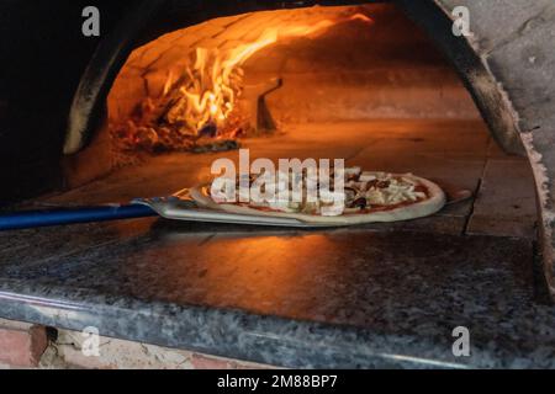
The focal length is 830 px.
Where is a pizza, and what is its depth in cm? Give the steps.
Pixel: (355, 200)
Opposite edges: (200, 205), (444, 197)
Span in the image = sqrt((444 - 200)^2 + (205 - 197)^2) = 244 px
Physical span: about 31.1 cm
Depth = focal length * physical span / span in the image = 830 * 31.1 / 244 = 105.8 cm
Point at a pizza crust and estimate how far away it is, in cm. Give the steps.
Pixel: (343, 218)
Opposite edges: (197, 203), (444, 203)
Span in the image = 444 - 197 = 247 px
Physical span: about 30.9 cm
Depth = focal length * physical span / span in the image = 830 * 30.9 / 247 = 103.8 cm
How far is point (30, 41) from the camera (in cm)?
106.6
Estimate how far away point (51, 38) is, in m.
1.091
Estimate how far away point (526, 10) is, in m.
0.782
